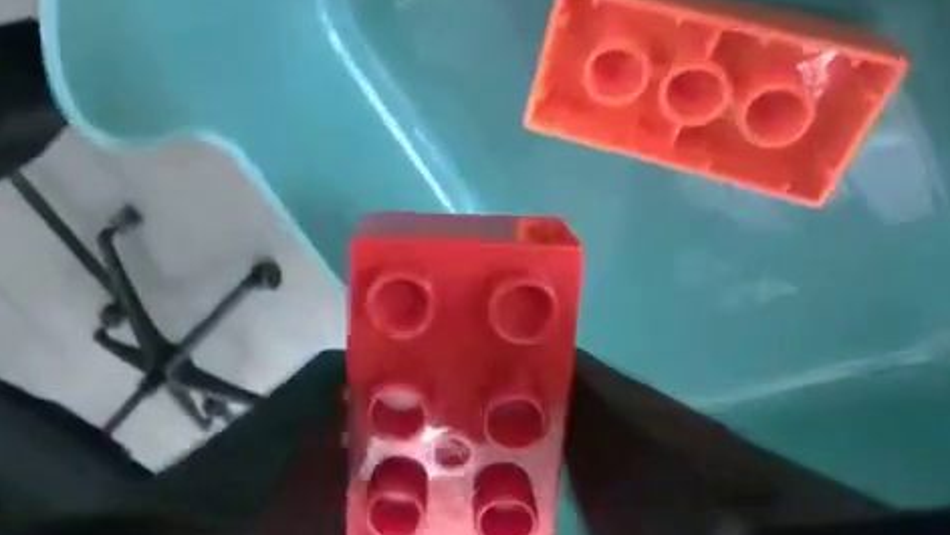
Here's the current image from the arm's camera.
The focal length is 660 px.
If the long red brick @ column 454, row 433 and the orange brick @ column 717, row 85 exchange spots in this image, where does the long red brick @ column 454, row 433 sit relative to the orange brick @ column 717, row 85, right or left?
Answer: right
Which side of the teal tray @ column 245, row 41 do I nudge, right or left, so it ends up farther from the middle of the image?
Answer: right
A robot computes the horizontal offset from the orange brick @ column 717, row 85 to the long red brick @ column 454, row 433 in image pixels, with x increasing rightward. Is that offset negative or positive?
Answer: negative
